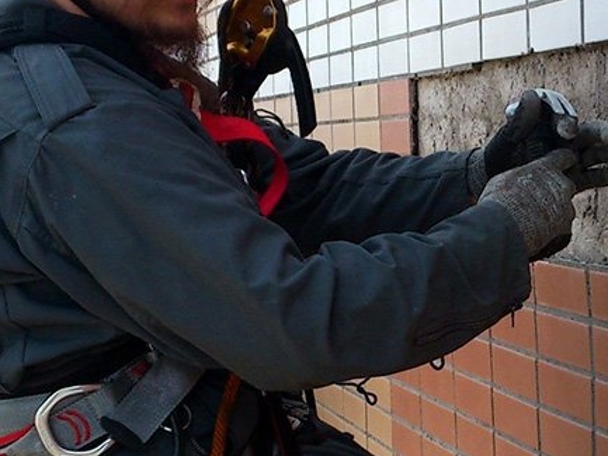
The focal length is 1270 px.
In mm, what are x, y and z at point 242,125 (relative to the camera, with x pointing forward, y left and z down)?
(2425, 113, -192)

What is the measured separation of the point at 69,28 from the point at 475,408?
5.27ft

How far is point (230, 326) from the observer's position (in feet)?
6.32

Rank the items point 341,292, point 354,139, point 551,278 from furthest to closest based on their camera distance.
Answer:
point 354,139 → point 551,278 → point 341,292

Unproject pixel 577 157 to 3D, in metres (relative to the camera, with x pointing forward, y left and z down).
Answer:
(2.33, -0.51, -0.13)

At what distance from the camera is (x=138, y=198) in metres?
1.95

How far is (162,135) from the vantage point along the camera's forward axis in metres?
2.03

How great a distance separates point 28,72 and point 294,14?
9.87 ft

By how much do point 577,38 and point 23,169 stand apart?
1.22 m

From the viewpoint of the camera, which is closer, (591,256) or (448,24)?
(591,256)

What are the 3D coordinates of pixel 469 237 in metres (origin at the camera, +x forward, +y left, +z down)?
(2.03, -0.27, 0.02)

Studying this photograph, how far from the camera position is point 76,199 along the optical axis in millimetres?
1997

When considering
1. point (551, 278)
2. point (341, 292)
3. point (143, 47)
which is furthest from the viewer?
point (551, 278)

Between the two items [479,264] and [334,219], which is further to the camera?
[334,219]

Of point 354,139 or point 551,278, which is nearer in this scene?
point 551,278

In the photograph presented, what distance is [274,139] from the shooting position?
296cm

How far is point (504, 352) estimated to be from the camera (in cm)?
312

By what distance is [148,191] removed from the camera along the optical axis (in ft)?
6.40

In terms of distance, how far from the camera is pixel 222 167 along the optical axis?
6.83 ft

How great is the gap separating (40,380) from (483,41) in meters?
1.47

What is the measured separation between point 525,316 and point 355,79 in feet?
4.80

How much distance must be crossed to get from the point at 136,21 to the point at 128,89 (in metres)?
0.32

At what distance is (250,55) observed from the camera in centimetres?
291
